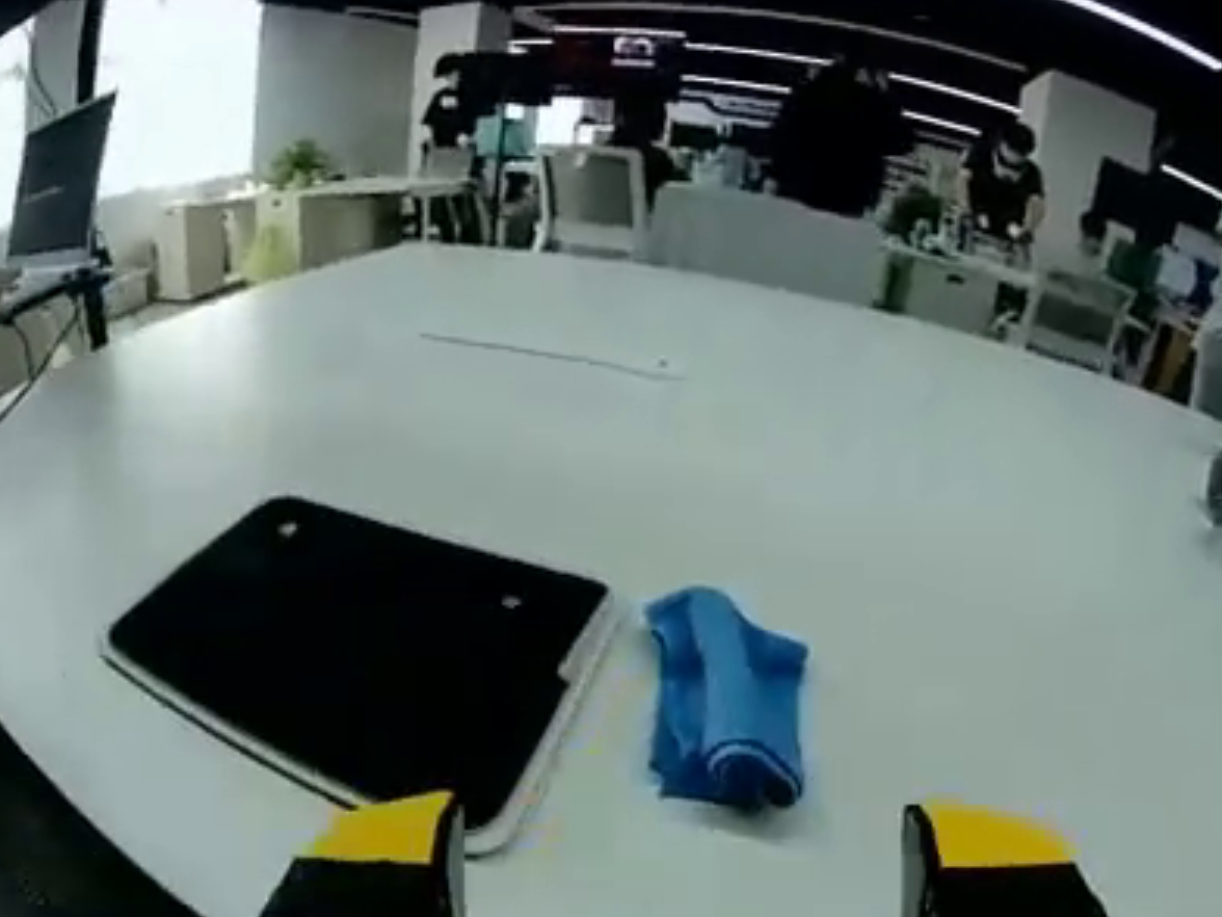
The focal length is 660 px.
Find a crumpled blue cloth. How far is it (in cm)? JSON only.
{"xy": [724, 697], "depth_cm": 23.4}
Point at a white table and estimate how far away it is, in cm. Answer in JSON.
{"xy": [865, 538], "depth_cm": 40.9}
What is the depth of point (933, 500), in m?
0.470
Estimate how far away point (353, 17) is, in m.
4.235
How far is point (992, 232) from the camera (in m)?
3.179
